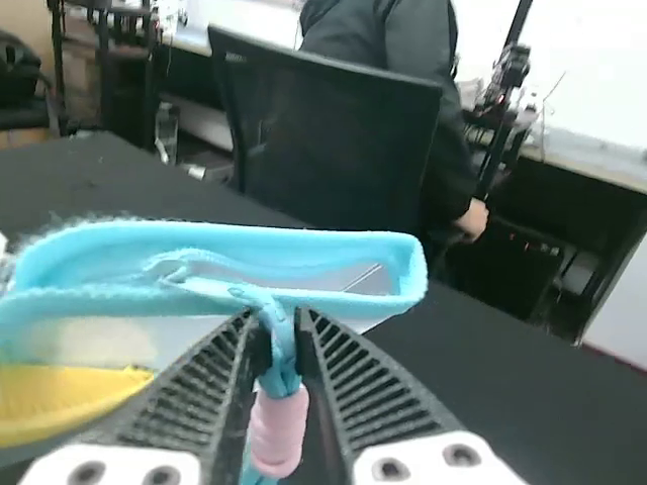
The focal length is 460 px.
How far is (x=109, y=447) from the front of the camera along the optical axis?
0.248 ft

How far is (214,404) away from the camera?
0.089 m

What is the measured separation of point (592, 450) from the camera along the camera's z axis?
0.315 meters

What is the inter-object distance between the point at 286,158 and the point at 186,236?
64.8 cm

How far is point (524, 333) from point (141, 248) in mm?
381

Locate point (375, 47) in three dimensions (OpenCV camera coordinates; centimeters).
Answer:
(9.6, -31.6, 76.4)

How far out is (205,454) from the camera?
0.078 m

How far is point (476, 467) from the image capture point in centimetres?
7.6

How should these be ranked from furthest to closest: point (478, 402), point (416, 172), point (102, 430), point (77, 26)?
point (77, 26) > point (416, 172) > point (478, 402) > point (102, 430)

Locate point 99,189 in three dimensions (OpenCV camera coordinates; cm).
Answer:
(-25.9, -5.8, 54.7)

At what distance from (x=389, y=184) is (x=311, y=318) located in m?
0.620

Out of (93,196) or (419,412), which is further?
(93,196)

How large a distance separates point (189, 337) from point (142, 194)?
0.451 m

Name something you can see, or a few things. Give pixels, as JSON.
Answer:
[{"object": "blue zip-pull cord", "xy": [283, 350]}]

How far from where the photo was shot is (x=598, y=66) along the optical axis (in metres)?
1.305

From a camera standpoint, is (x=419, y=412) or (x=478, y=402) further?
(x=478, y=402)

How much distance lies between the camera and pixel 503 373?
1.214 feet

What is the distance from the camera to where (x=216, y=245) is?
0.476ft
